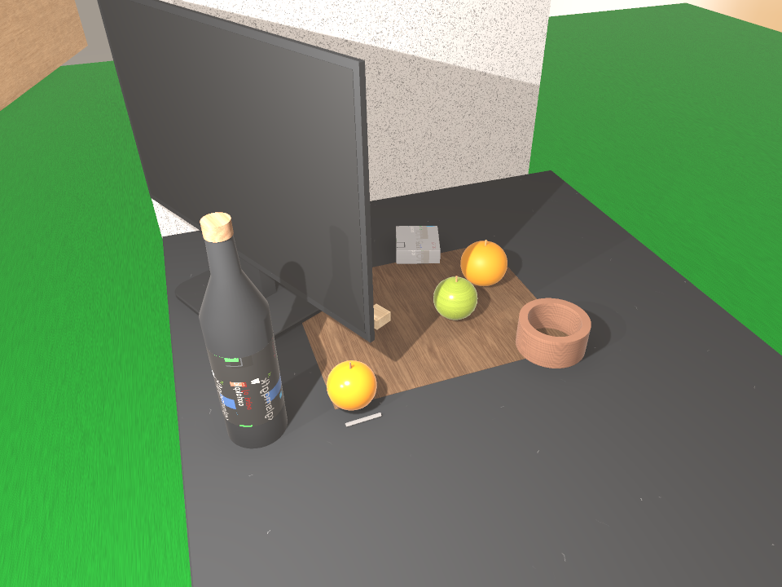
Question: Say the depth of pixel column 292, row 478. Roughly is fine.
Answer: 73 cm.

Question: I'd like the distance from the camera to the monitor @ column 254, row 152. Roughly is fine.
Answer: 80 cm.

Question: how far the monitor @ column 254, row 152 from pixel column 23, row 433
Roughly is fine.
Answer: 144 cm.

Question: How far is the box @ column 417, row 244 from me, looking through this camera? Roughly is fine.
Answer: 108 cm.

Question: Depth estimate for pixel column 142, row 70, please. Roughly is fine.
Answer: 92 cm.

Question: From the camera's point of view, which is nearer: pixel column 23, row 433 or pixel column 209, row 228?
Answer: Pixel column 209, row 228.

